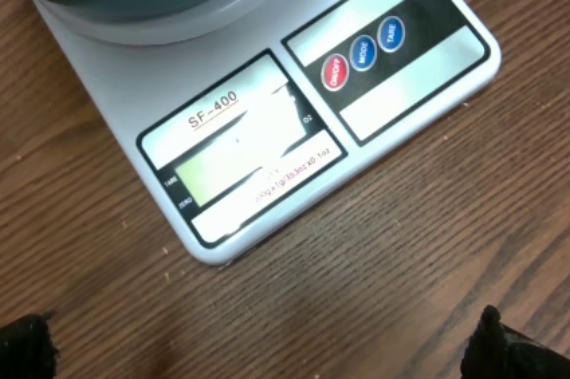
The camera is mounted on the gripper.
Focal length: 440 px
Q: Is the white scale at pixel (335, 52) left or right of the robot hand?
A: right
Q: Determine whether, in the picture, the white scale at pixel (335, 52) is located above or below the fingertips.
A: above
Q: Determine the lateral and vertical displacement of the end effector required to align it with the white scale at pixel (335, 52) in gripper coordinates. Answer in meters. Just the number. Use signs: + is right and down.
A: (0.029, -0.043)
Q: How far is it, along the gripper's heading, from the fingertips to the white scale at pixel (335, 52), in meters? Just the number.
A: 0.115
